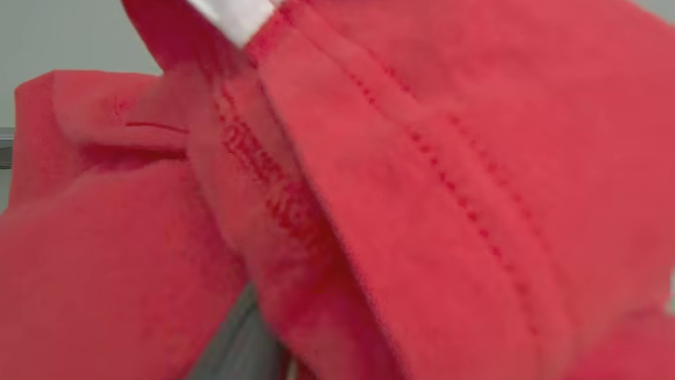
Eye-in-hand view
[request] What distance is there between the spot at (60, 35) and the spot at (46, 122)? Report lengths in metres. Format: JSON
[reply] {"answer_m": 0.410}
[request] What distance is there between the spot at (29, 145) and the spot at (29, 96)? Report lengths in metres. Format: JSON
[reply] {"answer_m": 0.024}
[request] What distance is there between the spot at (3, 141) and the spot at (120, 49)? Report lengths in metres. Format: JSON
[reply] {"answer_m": 0.250}
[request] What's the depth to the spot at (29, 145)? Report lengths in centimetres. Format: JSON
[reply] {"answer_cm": 18.9}
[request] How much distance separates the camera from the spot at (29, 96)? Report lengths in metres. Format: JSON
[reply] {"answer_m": 0.197}
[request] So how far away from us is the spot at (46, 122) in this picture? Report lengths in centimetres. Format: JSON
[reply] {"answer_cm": 19.2}
